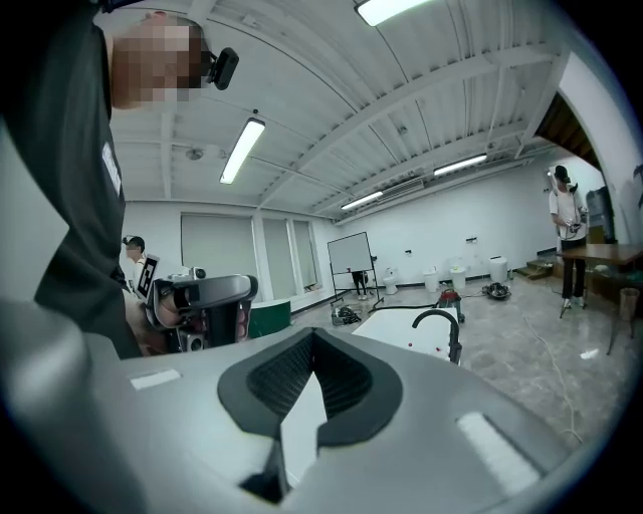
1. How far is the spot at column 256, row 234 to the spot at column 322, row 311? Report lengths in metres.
About 2.58 m
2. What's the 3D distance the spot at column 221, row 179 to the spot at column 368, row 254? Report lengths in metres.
About 3.32 m
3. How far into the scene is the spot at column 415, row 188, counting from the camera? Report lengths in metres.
About 3.39 m
